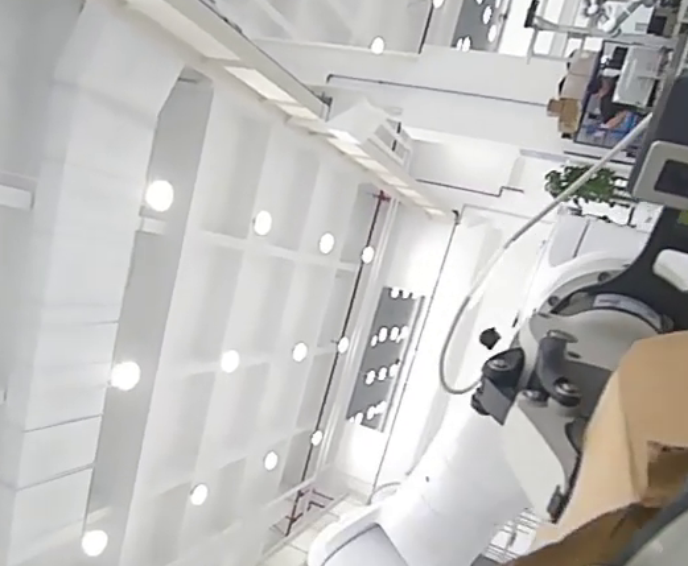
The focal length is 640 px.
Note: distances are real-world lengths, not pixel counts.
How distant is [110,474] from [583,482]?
5.063 metres

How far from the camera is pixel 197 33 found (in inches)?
166.88

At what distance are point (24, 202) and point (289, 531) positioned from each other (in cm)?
460.2

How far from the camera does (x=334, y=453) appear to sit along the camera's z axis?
7002mm

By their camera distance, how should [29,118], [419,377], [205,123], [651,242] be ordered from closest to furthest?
[651,242] < [29,118] < [205,123] < [419,377]

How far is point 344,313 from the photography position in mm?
7151

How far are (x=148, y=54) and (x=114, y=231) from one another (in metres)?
1.153

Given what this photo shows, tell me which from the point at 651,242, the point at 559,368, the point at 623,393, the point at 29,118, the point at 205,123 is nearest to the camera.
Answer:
the point at 623,393

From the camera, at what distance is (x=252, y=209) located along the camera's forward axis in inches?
218.78

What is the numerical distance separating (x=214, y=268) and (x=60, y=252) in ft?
4.878

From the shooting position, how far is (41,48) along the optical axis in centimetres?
405.1

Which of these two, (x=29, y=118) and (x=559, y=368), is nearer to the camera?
(x=559, y=368)

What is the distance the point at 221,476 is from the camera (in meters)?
5.841

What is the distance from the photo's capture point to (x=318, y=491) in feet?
22.885

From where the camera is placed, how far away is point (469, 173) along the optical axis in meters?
6.354

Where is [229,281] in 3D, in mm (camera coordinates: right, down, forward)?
(-1030, 5, 5426)

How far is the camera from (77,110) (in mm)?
3937

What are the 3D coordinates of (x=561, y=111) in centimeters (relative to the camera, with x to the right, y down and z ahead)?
(139.0, -109.4, 450.7)

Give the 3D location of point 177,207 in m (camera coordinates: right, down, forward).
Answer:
(-1.275, -0.541, 4.761)

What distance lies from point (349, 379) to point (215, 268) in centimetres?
242.8

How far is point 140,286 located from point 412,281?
3.181 meters

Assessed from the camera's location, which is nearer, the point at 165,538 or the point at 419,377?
the point at 165,538

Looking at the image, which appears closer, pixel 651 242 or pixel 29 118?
pixel 651 242
